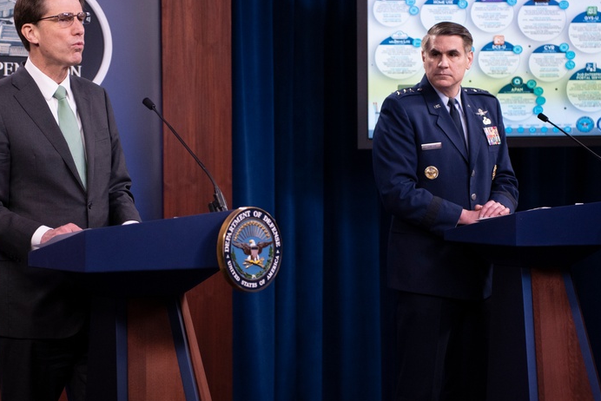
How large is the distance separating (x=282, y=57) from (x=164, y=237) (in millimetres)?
2357

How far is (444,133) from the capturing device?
3.02 metres

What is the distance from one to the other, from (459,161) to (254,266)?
1.38m

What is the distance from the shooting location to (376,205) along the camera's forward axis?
14.0ft

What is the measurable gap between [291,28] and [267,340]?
1.40m

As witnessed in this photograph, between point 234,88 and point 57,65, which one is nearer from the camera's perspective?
point 57,65

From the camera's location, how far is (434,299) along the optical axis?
295 centimetres

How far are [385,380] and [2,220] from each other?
259 cm

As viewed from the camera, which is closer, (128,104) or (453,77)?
(453,77)

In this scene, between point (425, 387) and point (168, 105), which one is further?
point (168, 105)

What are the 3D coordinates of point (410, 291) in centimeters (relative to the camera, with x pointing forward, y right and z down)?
(297, 36, 30)

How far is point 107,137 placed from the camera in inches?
91.2

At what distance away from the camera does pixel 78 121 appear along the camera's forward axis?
228cm

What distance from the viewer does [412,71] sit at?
3888 millimetres

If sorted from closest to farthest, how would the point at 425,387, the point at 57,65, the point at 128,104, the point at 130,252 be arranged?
the point at 130,252, the point at 57,65, the point at 425,387, the point at 128,104

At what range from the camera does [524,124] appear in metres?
3.93

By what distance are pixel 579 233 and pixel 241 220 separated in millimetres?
1029

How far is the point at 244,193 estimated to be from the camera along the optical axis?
3.91m

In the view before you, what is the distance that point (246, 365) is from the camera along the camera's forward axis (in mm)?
3957

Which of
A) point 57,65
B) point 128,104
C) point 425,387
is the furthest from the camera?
point 128,104

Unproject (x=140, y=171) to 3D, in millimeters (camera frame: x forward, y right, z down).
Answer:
(3612, -643, -117)

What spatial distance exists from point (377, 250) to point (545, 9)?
4.36ft

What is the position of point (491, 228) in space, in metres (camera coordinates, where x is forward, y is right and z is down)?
(2.44, 0.52, 0.08)
